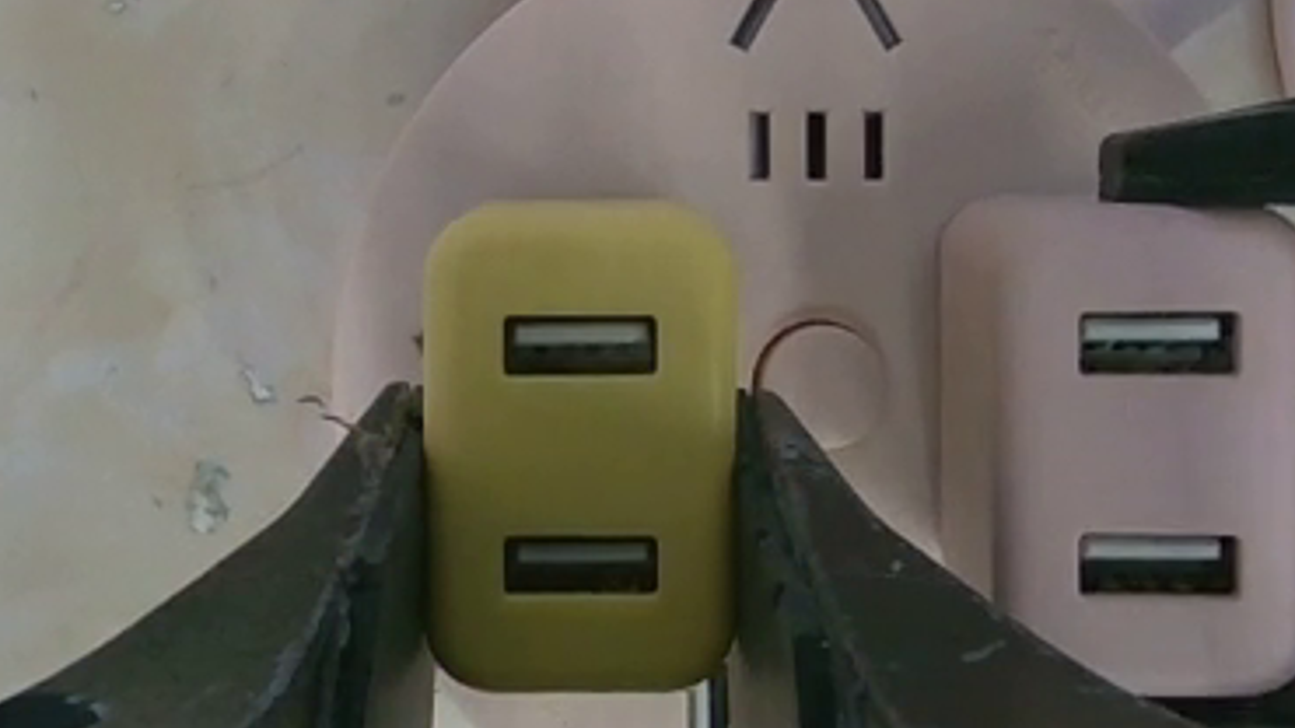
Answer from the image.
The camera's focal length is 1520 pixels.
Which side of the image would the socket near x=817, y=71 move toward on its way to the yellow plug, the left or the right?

left

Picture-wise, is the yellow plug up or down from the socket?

down

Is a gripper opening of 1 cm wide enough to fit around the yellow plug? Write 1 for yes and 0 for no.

0

